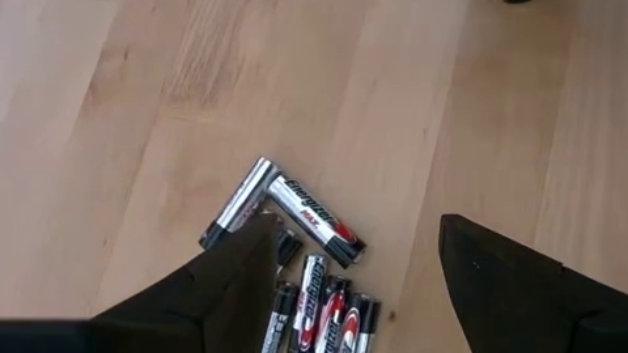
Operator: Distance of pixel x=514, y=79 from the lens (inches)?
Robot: It's 7.4 inches away.
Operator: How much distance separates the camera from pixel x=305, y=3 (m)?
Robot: 0.219 meters or so.
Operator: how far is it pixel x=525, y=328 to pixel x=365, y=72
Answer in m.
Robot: That's roughly 0.156 meters.
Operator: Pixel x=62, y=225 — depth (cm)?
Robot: It's roughly 23.0 centimeters from the lens.
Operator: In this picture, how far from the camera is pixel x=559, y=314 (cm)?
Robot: Maybe 6.1 centimeters.
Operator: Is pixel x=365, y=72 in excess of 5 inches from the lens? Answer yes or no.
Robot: yes
